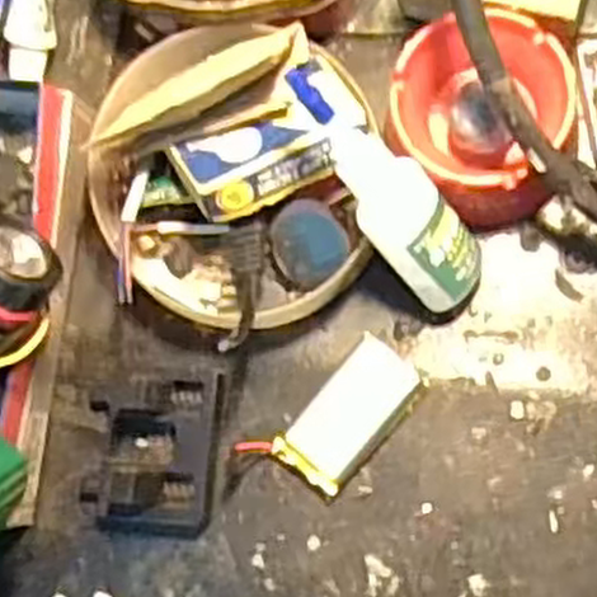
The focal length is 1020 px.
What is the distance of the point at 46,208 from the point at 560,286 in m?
0.229

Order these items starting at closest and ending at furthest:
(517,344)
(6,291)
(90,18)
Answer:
(6,291) < (517,344) < (90,18)

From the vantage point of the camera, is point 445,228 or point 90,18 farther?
point 90,18

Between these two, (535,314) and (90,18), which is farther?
(90,18)

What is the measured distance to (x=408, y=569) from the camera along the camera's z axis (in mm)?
439

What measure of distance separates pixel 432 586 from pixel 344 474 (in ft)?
0.200

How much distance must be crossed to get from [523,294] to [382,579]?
14.1 cm

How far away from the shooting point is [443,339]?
45.6 cm

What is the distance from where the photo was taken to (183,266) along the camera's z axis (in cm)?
47.7

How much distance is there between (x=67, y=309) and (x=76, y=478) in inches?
3.06

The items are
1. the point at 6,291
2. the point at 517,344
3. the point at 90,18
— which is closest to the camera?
the point at 6,291

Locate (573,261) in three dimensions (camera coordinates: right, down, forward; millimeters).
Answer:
(125, -17, 453)

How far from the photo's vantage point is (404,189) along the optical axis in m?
0.420

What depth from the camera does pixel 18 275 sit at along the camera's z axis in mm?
398

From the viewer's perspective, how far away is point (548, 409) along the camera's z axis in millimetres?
443

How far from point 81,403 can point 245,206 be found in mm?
123

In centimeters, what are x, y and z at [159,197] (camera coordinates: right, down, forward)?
(-6.1, -4.5, 45.7)

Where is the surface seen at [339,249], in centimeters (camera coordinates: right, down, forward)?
(1.8, -2.1, 44.5)

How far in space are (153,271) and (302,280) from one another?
0.071 metres

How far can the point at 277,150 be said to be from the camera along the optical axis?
431mm

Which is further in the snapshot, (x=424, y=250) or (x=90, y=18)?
(x=90, y=18)

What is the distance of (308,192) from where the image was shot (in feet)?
1.496

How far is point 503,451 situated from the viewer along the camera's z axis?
0.443 meters
